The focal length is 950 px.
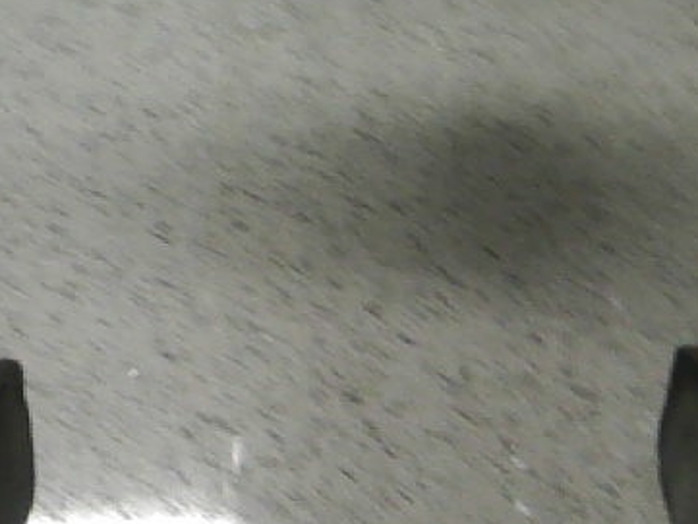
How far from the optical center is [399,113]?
0.31m

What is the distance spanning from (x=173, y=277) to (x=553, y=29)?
0.15 meters

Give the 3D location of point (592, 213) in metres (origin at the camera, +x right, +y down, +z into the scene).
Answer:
(0.079, -0.016, 0.310)

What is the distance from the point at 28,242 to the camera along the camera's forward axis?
0.970ft

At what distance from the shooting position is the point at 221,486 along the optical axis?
0.977 feet

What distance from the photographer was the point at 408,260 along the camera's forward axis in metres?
0.30

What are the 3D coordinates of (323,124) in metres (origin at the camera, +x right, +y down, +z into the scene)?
(-0.008, -0.044, 0.304)

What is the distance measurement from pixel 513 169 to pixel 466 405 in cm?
7.7

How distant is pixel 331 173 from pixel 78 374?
0.10m

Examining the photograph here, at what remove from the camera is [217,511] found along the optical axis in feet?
0.98

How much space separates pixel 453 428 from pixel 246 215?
3.65 inches

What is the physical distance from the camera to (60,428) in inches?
11.60

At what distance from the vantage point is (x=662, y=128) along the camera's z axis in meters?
0.31

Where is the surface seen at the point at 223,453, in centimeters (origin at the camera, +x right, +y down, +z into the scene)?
(-3.8, 5.8, 29.8)

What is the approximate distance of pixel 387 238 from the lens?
0.998 feet

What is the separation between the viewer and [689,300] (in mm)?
312

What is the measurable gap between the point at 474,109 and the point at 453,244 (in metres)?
0.04

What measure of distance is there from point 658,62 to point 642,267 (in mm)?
69
